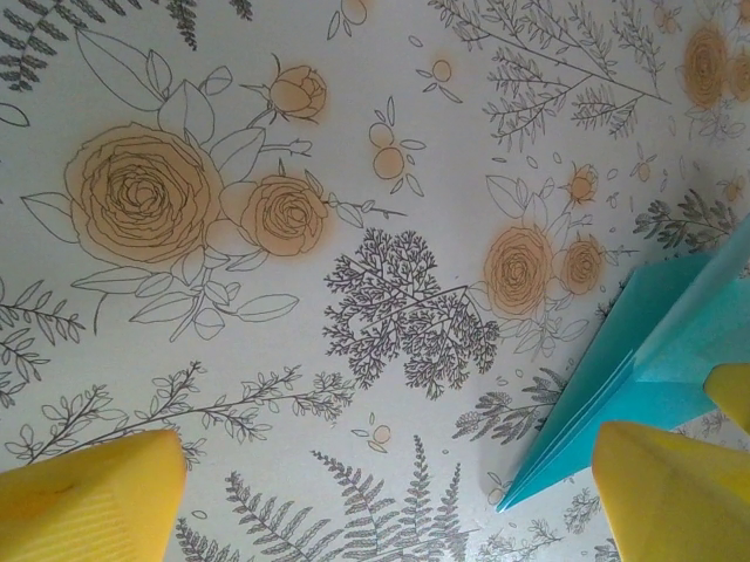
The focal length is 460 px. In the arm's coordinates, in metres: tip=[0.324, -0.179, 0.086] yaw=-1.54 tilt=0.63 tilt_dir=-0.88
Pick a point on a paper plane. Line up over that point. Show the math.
Paper plane: at (640, 357)
Where the gripper would land: (283, 370)
Gap right in the image ≈ 0.172 m
Gap up in the image ≈ -0.015 m, after correcting for the viewing angle (in raw pixels, the point is above the landing spot)
Image right, in the arm's axes = (cos(yaw), sin(yaw)) = (cos(-1.54), sin(-1.54)) = (0.031, -1.000)
Image up, in the arm's axes = (-sin(yaw), cos(yaw)) = (1.000, 0.031)
Move = gap right × image right + gap up × image up = 0.172 × (0.031, -1.000) + (-0.015) × (1.000, 0.031) = (-0.010, -0.172) m
New position = tip + move = (0.324, -0.179) + (-0.010, -0.172) = (0.314, -0.351) m
Length of the move = √((-0.010)² + (-0.172)²) = 0.172 m
Lined up to begin with (within 0.02 m)? 0.172 ≥ 0.02, so no
